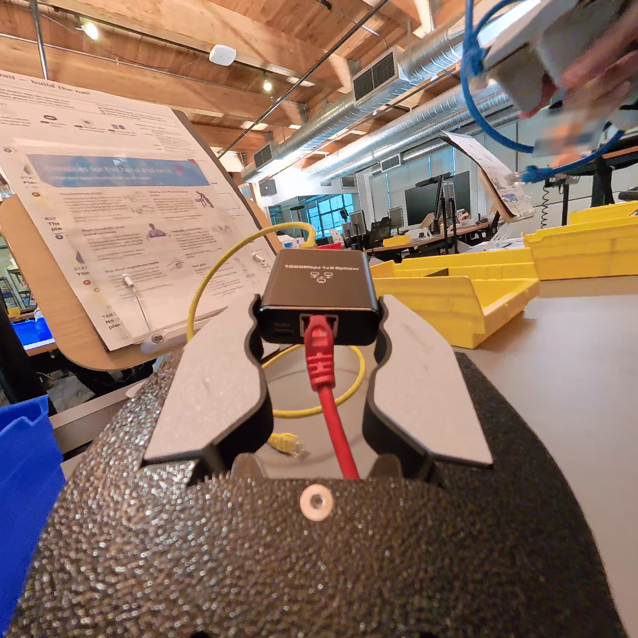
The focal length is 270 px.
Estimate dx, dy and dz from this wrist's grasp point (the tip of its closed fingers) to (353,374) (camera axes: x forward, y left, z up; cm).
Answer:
(21.4, -4.7, -8.5)

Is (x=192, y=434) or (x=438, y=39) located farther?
(x=438, y=39)

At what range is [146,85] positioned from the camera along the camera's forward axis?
3445mm

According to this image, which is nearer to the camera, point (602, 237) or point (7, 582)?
point (7, 582)

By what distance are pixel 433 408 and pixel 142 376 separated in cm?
206.8

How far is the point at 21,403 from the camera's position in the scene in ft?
0.64

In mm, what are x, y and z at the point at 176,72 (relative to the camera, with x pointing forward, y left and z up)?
(3605, 1922, 3323)

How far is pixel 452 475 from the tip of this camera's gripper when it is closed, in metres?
0.10

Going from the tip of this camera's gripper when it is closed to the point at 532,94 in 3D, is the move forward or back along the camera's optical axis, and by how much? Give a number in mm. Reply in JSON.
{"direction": "forward", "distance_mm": 90}

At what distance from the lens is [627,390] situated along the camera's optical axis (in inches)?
9.19

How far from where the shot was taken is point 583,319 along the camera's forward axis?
38.0cm

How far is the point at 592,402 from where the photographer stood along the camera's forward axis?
8.96 inches

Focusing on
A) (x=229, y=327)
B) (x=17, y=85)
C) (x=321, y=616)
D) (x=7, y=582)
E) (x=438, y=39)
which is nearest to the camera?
(x=321, y=616)

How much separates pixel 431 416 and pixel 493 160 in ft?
4.76

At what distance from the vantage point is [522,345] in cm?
34.3

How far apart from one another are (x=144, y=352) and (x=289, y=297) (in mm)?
266

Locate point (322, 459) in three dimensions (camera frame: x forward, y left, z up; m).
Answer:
(0.226, -0.003, -0.119)

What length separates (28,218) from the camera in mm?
293

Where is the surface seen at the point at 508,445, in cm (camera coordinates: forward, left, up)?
(6.2, -4.4, -2.9)

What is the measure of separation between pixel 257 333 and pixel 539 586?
91 mm

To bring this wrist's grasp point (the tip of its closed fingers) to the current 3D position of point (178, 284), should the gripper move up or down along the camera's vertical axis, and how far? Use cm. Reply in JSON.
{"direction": "up", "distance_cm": 3.5}

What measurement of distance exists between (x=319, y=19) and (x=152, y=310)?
4.64 meters

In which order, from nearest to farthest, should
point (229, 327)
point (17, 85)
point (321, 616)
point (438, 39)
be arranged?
point (321, 616) → point (229, 327) → point (17, 85) → point (438, 39)

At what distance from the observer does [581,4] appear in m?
0.18

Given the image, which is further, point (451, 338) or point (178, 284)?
point (451, 338)

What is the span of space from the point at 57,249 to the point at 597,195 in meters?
3.13

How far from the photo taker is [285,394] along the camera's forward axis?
34.1cm
